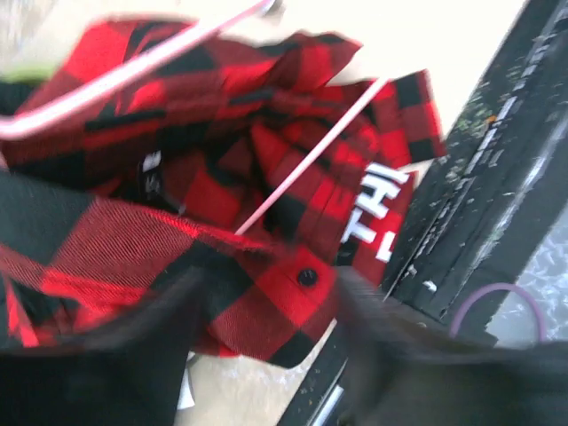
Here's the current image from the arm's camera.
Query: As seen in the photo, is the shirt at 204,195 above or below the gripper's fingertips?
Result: above
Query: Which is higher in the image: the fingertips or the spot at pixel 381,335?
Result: the fingertips
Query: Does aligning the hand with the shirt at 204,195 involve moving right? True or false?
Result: false
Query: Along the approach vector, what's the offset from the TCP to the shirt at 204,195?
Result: 9 cm
